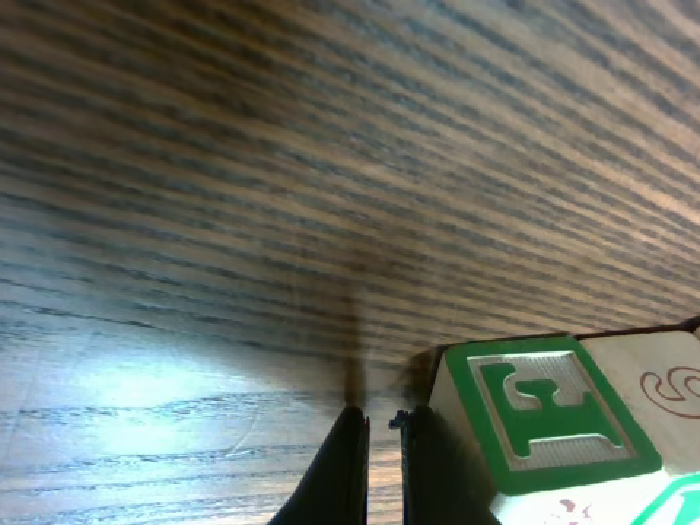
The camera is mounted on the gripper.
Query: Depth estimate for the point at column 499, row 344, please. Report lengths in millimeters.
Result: Approximately 90 millimeters.
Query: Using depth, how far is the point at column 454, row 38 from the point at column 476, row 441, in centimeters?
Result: Approximately 6.1 centimeters.
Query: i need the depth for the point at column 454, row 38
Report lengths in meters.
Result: Approximately 0.055 meters.
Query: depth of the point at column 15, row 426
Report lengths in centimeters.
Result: Approximately 8.1 centimeters.
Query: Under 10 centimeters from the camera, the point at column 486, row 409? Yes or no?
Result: Yes.
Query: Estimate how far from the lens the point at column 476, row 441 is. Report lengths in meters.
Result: Approximately 0.077 meters.
